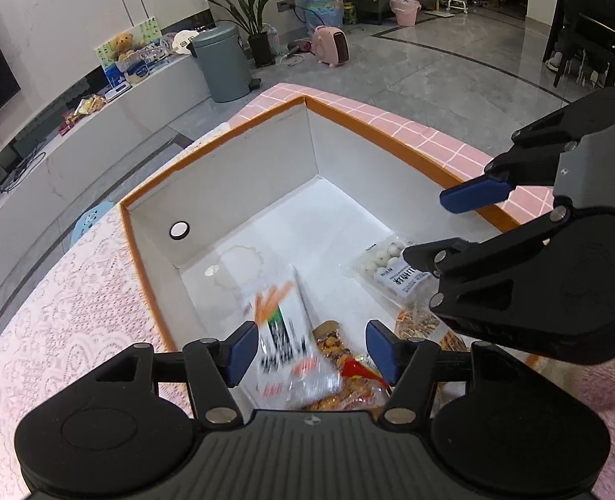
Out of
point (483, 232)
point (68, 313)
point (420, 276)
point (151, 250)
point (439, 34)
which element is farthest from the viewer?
point (439, 34)

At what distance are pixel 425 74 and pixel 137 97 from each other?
1.537 metres

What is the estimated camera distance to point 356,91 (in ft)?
4.395

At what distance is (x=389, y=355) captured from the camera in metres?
0.105

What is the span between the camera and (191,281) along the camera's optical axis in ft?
1.061

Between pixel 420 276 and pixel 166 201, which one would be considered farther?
pixel 166 201

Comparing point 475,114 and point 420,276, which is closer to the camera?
point 420,276

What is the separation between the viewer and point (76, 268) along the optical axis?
1.239 feet

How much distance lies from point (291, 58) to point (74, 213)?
5.305ft

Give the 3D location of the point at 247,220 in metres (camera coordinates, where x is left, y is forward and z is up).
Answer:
(0.072, 0.360, 0.035)

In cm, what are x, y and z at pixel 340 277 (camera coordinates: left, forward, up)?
(-3.2, 29.7, -2.7)

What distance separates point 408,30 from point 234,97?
1584mm

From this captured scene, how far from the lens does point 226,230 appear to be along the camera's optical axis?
0.349 metres

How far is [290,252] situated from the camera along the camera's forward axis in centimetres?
32.4

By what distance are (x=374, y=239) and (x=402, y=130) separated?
215 millimetres

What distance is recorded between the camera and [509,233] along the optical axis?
0.323 ft

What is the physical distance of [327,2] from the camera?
1681 millimetres

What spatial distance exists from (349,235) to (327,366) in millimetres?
151

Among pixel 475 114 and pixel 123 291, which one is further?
pixel 475 114

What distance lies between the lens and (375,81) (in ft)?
4.546

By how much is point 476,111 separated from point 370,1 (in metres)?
1.670

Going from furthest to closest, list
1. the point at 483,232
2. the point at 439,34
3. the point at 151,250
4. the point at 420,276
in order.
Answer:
the point at 439,34
the point at 151,250
the point at 420,276
the point at 483,232

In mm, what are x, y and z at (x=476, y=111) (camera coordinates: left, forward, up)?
(-769, 1132, 637)
